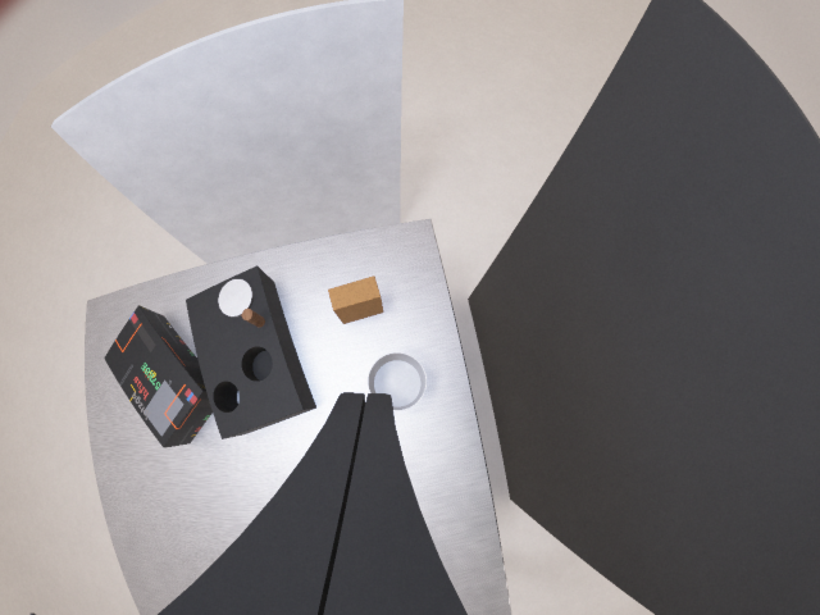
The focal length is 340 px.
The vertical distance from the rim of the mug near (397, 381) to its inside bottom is 3 inches.
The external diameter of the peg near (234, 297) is 2 inches.
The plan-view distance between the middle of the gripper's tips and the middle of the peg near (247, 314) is 8 inches.
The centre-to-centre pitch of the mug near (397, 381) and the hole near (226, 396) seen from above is 9 inches.
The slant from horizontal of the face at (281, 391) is 0 deg.
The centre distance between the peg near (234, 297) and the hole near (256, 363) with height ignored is 4 inches.
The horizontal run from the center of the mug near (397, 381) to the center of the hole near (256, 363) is 7 inches.
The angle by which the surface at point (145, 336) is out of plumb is 90 deg.
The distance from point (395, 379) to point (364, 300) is 5 inches.
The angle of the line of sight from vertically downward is 15 deg.
